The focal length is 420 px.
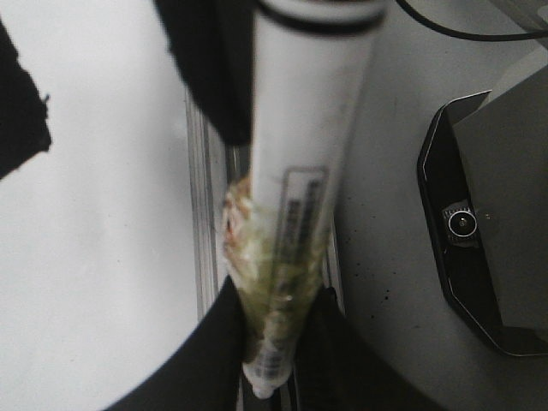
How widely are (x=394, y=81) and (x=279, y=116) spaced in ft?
3.570

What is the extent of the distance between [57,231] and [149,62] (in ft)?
0.350

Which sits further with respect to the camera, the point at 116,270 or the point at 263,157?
the point at 116,270

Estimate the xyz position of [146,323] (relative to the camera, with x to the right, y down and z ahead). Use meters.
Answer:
(-0.066, 0.069, 0.218)

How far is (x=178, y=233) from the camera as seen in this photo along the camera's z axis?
0.755 feet

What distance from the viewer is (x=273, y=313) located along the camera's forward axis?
0.295 ft

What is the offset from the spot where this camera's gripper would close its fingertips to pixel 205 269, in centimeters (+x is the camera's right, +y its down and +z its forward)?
(-3.7, 1.1, 11.1)

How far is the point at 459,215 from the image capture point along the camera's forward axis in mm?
844

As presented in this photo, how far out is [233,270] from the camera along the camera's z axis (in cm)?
9.1

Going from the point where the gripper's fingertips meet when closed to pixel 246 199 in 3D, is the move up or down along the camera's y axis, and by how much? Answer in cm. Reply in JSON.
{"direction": "up", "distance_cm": 3.1}

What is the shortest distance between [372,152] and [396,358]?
1.627 feet

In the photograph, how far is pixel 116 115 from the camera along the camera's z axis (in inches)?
9.25

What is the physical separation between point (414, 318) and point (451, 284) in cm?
17.4

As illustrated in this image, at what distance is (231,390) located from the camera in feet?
0.228

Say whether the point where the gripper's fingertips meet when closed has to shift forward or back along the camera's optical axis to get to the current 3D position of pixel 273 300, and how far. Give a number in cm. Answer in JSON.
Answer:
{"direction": "back", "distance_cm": 3.0}

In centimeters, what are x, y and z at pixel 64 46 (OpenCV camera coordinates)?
(-11.5, -7.8, 23.4)

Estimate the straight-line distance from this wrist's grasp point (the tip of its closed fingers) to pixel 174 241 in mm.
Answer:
125

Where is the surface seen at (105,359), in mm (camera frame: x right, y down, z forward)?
(-83, 84, 210)

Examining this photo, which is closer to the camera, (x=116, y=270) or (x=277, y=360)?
(x=277, y=360)

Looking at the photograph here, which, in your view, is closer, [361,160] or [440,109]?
[440,109]

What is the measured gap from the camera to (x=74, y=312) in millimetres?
210

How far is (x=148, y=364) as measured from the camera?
0.705ft

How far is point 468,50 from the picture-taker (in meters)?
1.039

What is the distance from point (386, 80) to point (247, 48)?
1.080 metres

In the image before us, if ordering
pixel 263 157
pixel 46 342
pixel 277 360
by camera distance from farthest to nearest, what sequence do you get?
pixel 46 342 → pixel 277 360 → pixel 263 157

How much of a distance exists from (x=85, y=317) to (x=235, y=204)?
0.545 ft

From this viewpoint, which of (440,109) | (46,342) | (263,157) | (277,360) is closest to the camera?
(263,157)
